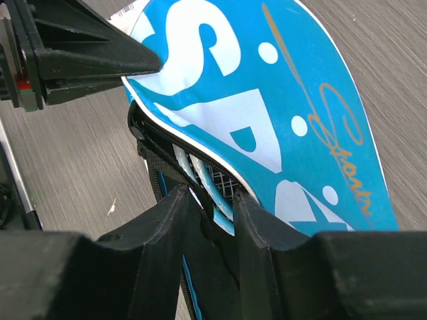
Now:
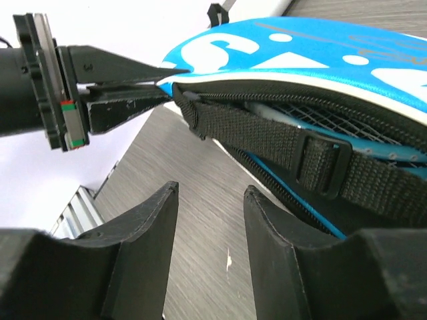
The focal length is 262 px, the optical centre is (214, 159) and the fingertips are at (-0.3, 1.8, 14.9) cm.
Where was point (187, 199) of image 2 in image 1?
[95, 133]
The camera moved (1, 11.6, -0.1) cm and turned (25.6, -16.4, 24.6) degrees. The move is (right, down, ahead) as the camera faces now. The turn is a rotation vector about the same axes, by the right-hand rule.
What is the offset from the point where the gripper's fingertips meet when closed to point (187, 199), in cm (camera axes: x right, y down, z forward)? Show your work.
In image 1: (95, 133)
Lens distortion: small
With the camera's turn undone = (95, 133) rotated by (-25.6, 16.4, -24.6) degrees = (195, 286)
Disparity in y = 286 − 199 = 87 px
Pixels from centre = 286 − 159 = 127 px
Depth = (focal length × move down − pixels from centre × move ahead) / disparity = (262 × 11.6 − 127 × (-0.1)) / 87 = (3039.2 − (-12.7)) / 87 = 3051.9 / 87 = 35.1 cm
Right of the camera = (x − centre x) × depth / focal length = (187 − 214) × 35.1 / 262 = -3.6 cm
Down from the camera = (y − centre y) × depth / focal length = (199 − 159) × 35.1 / 262 = 5.4 cm
Offset = (right, down, depth) − fingertips = (-3.6, 5.4, 35.1) − (-0.3, 1.8, 14.9) = (-3.3, 3.6, 20.2) cm
If I closed now, would that point be between the fingertips? no
